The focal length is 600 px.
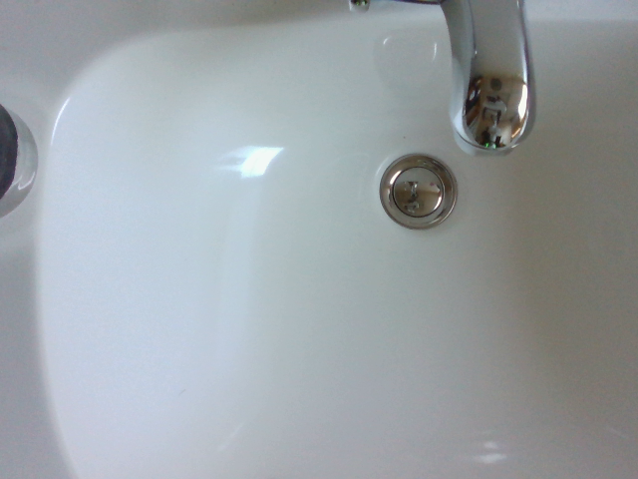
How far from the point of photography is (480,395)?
0.319 meters

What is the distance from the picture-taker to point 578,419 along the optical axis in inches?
12.48

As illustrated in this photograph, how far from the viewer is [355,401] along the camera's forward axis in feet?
1.050

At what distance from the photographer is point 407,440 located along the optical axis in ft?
1.042

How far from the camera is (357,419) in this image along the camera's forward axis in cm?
31.9

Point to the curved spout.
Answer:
(490, 80)

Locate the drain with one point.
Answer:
(419,190)

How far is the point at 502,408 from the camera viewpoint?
318 millimetres

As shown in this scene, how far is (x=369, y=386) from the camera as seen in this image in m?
0.321

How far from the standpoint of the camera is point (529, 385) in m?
0.319
